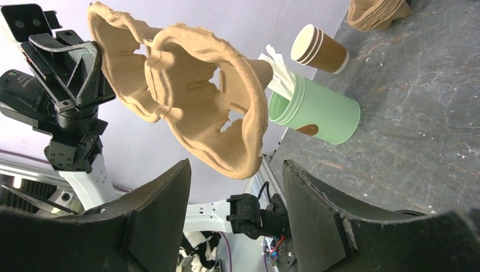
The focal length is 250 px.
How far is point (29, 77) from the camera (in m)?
0.347
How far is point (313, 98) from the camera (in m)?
0.459
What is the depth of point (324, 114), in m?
0.467
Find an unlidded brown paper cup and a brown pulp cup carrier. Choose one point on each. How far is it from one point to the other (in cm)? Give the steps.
Unlidded brown paper cup: at (317, 52), depth ~ 54.7 cm
Brown pulp cup carrier: at (162, 86), depth ~ 18.7 cm
Offset in the image plane ~ 27.8 cm
Depth offset = 54.7 - 18.7 = 36.0 cm
Total distance = sqrt(offset in the image plane**2 + depth offset**2) = sqrt(27.8**2 + 36.0**2) = 45.5 cm
